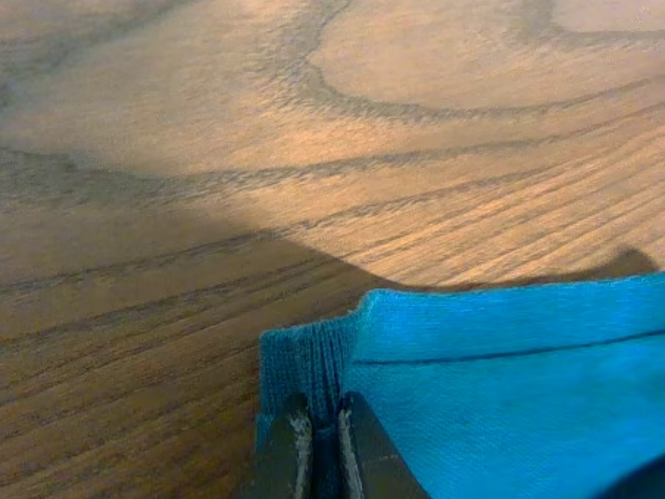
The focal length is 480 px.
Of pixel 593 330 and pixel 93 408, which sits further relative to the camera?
pixel 593 330

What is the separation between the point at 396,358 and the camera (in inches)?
4.87

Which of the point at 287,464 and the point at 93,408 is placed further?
the point at 93,408

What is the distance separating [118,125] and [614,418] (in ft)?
0.52

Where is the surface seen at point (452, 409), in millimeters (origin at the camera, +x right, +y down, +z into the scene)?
(31, 41, 123)

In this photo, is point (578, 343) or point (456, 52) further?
point (456, 52)

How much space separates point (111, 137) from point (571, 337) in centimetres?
14.0

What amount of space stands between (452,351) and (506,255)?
1.54 inches

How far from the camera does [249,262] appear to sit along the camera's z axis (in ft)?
0.40

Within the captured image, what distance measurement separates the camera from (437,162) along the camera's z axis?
0.15 m

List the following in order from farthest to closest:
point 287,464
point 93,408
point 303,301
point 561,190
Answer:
point 561,190 → point 303,301 → point 93,408 → point 287,464

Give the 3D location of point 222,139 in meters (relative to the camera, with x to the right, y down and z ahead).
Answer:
(-0.030, -0.031, 0.132)

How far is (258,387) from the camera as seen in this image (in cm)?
11.4

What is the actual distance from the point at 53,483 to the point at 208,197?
0.237 feet

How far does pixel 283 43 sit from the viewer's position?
0.15m

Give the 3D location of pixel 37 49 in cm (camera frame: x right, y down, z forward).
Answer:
(-7.7, -5.2, 12.2)

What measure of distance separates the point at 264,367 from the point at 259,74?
85mm

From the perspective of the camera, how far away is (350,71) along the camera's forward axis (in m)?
0.15

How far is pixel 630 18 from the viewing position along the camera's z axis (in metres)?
0.21

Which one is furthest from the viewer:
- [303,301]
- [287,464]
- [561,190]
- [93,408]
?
[561,190]

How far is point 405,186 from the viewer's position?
0.478 feet

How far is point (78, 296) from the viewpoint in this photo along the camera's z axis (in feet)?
0.35

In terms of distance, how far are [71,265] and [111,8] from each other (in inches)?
2.97
